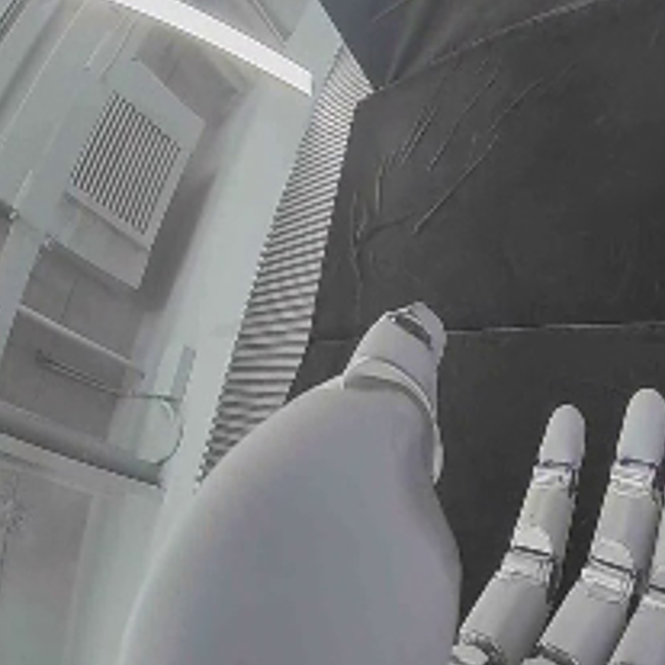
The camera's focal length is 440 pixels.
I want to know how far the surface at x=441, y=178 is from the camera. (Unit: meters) 1.105
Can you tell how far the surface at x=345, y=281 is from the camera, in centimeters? 129.0
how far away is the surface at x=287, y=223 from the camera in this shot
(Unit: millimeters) 1739
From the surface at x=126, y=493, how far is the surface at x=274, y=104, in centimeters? 175.6
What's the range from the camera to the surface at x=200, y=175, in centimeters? 243.2
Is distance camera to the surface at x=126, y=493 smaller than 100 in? Yep.
